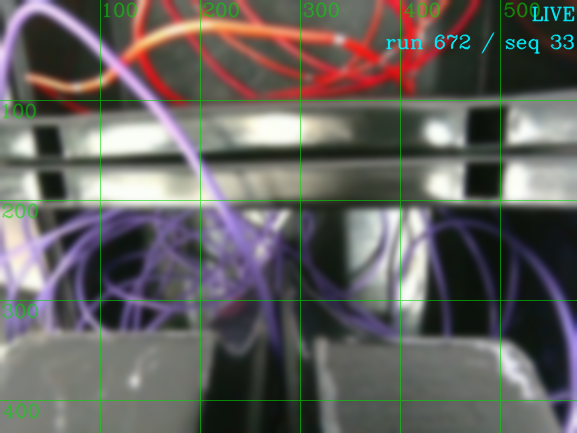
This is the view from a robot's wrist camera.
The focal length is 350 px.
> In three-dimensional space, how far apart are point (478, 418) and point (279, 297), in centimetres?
7.7cm
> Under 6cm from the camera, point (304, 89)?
no
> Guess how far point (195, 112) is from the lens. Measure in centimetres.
6.9cm
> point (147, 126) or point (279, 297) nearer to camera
point (147, 126)
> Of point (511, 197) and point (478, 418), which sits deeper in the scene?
point (511, 197)
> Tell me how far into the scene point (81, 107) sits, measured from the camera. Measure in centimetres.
12.9cm
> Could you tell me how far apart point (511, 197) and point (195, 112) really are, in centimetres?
6.2cm
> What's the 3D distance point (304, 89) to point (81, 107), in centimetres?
8.3cm
